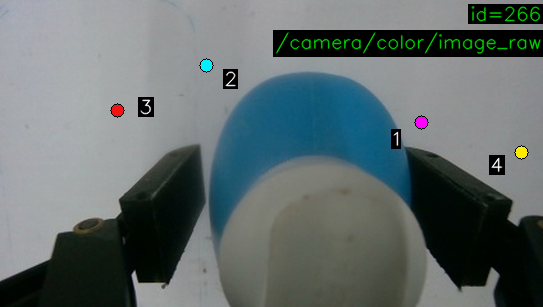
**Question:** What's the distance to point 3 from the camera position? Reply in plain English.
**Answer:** About 23.2 centimeters.

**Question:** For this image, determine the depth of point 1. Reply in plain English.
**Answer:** Roughly 22.0 centimeters from the viewpoint.

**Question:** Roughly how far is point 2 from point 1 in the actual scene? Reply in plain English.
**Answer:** Approximately 17.8 centimeters.

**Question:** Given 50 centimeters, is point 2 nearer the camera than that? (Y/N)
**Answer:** Y

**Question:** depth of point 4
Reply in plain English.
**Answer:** Estimated at 22.0 centimeters.

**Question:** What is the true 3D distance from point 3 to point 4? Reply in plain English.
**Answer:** My estimate is 33.1 centimeters.

